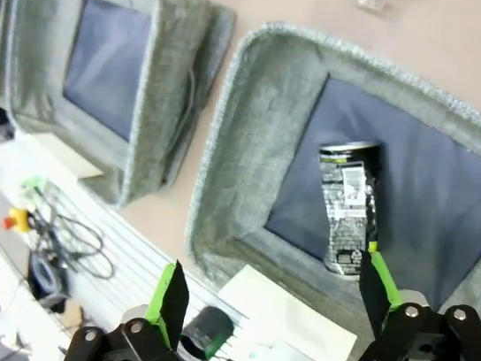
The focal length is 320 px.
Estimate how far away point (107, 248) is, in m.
0.656
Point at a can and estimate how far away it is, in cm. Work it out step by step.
Location: (351, 165)
Edges: (326, 210), (375, 210)
Size in pixels = 375 − 326 = 49 px
Real size ≈ 4.0 cm
Distance = focal length × real size / size in pixels = 320 × 4.0 / 49 = 26.1 cm
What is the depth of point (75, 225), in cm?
67.8
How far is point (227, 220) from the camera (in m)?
0.329
